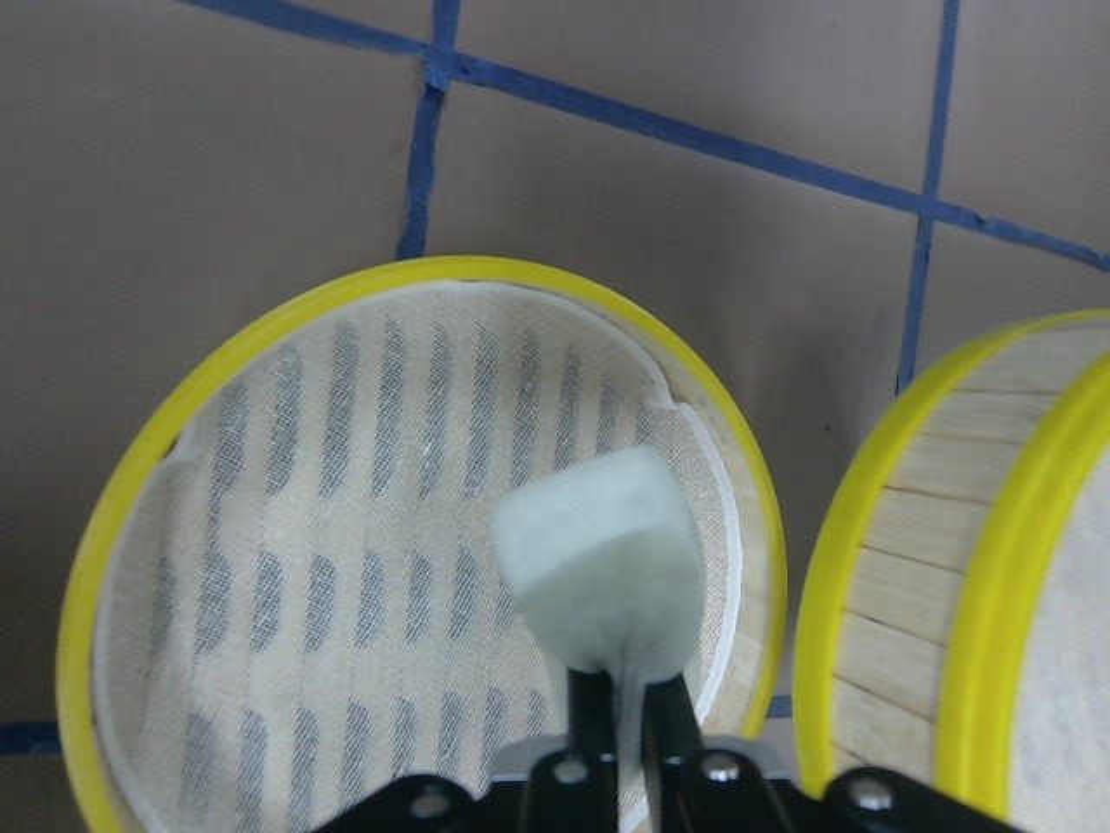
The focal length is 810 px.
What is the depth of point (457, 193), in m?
0.309
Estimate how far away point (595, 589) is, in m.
0.156
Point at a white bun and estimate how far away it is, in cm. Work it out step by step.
Pixel: (599, 540)
Edge pixels: (544, 651), (707, 570)
Size in pixels = √((707 - 544)² + (651 - 570)²) = 182 px
Real size ≈ 3.6 cm
Depth = focal length · real size / size in pixels = 810 · 3.6 / 182 = 16.0 cm
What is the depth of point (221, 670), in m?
0.259
